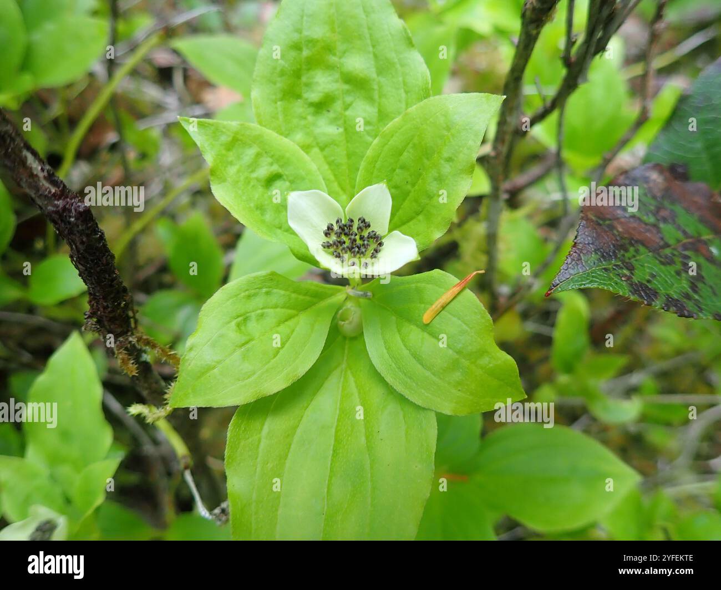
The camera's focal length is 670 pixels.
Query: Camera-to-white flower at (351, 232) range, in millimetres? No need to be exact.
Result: Roughly 119 millimeters.
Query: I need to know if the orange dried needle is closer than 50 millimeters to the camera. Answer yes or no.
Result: no
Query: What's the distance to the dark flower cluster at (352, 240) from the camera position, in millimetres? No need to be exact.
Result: I'd say 119 millimeters.
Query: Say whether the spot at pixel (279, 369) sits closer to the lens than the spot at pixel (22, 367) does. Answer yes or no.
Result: yes
